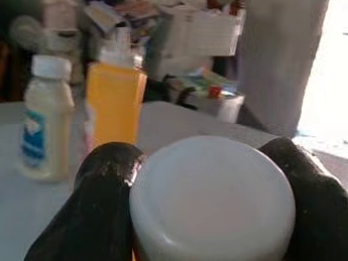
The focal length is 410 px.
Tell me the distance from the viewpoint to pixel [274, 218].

2.6 inches

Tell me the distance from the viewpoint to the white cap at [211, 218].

2.5 inches

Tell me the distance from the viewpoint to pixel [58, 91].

16.7 inches

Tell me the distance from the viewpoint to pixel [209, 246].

2.4 inches

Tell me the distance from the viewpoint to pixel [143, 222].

2.6 inches

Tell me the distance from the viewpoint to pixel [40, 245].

2.4 inches

